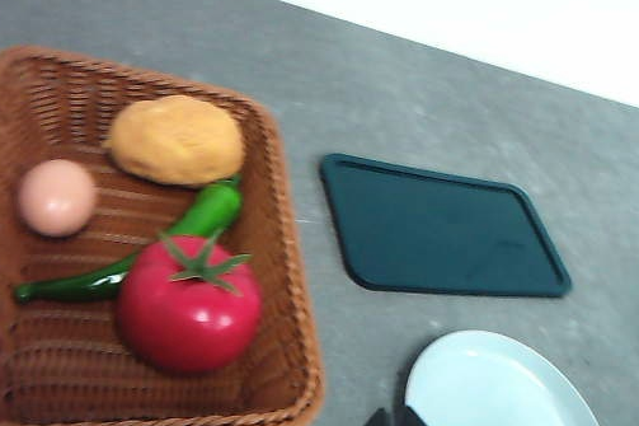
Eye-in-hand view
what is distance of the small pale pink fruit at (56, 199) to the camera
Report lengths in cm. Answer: Depth: 35.7 cm.
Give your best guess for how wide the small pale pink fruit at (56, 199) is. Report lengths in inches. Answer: I'd put it at 2.0 in.
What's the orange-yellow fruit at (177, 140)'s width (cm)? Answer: That'd be about 6.4 cm.
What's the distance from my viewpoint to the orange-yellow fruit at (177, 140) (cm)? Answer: Its depth is about 40.5 cm.
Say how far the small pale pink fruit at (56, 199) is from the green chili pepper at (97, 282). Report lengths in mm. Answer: Close to 58 mm.
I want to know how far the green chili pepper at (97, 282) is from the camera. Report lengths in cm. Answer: Roughly 35.4 cm.
